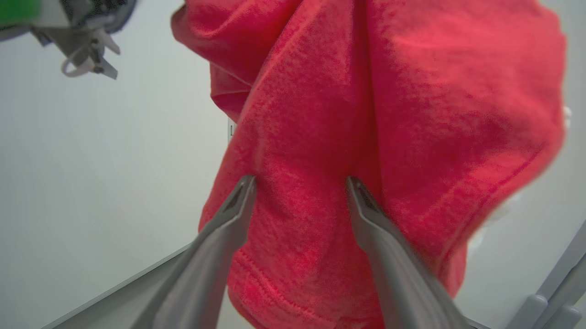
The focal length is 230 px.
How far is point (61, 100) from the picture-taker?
39.0cm

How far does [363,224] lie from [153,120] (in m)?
0.599

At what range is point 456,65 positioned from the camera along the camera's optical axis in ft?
0.260

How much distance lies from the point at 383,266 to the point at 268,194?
0.211 feet

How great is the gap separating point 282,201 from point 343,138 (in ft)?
0.145

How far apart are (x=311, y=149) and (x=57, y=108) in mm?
528

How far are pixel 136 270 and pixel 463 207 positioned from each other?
79.4 cm

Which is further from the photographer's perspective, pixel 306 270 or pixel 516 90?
pixel 306 270

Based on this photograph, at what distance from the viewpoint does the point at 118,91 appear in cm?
46.4

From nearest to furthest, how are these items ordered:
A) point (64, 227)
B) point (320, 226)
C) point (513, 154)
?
point (513, 154) → point (320, 226) → point (64, 227)

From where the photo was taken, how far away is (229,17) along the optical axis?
9.1cm

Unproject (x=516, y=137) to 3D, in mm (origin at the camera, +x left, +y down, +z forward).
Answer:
(-75, -9, 72)

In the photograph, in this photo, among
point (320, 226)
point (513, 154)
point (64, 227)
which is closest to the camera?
point (513, 154)

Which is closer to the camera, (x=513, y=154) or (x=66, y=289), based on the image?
(x=513, y=154)

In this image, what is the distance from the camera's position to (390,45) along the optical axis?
3.37 inches

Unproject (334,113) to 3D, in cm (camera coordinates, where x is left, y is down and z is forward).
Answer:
(-2.0, -2.4, 10.5)

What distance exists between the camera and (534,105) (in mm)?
73

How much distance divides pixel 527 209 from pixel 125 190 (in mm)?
936

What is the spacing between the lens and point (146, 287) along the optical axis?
2.148ft

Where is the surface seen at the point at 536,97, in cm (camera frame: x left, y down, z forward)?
(-8.5, -2.3, 7.4)

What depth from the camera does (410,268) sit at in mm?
65

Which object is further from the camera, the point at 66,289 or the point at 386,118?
the point at 66,289

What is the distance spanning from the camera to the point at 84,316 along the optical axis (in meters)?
0.549
